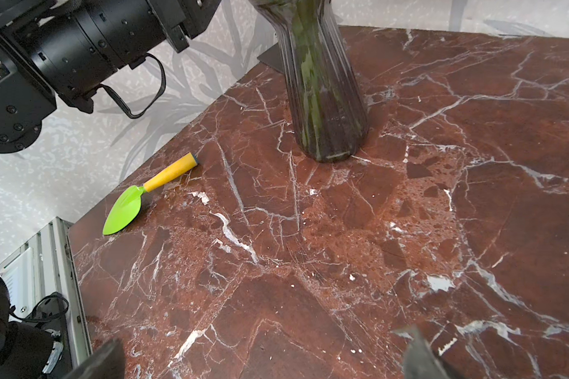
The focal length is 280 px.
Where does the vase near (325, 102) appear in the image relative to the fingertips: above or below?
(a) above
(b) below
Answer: (a) above
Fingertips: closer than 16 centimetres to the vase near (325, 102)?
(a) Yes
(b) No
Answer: (b) No
